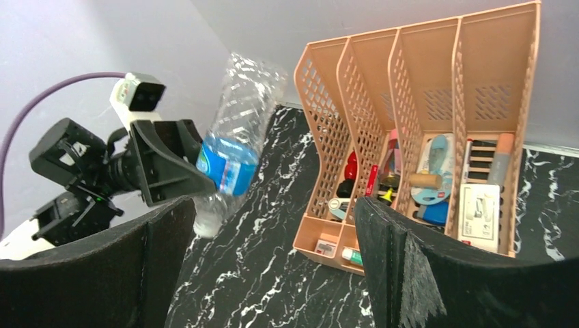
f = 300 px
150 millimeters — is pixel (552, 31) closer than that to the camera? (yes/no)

No

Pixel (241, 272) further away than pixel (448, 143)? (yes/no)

Yes

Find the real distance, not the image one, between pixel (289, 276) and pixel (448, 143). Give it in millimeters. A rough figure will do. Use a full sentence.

The 3D distance between pixel (289, 276) and pixel (448, 143) comes to 414 millimeters.

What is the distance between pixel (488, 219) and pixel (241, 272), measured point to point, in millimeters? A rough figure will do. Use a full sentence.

Taking depth into account, pixel (488, 219) and pixel (241, 272) are 497 millimeters apart.

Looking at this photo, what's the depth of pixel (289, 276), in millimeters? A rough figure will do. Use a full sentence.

From the look of it, pixel (289, 276) is 612 millimeters from the camera.

